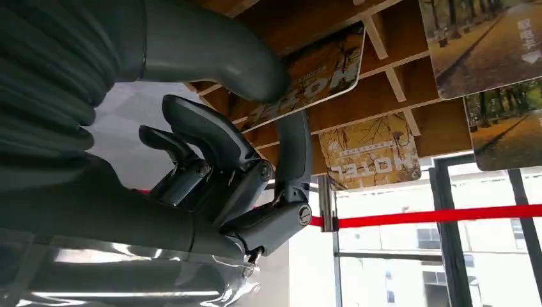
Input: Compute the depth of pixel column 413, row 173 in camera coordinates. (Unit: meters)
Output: 0.121m
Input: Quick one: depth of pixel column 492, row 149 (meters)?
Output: 0.105m
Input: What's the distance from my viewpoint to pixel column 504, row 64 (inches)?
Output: 2.8in
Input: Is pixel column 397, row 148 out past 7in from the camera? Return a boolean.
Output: false
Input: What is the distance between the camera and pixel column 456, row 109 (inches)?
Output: 4.6in
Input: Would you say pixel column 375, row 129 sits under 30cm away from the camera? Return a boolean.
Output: true
